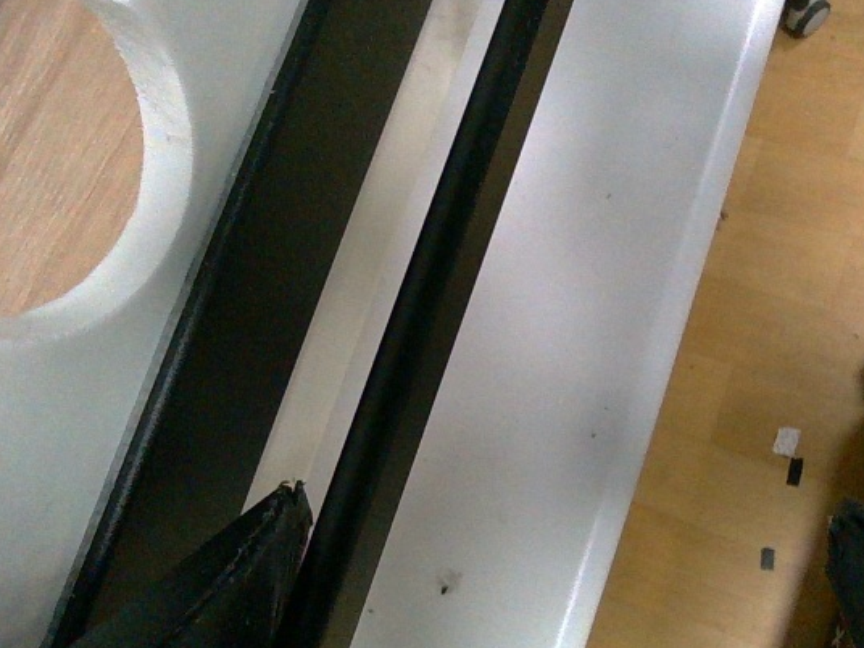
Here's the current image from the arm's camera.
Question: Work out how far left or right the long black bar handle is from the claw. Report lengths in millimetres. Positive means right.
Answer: -20

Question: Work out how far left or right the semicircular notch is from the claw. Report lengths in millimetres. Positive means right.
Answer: -64

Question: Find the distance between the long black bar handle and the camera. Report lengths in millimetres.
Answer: 94

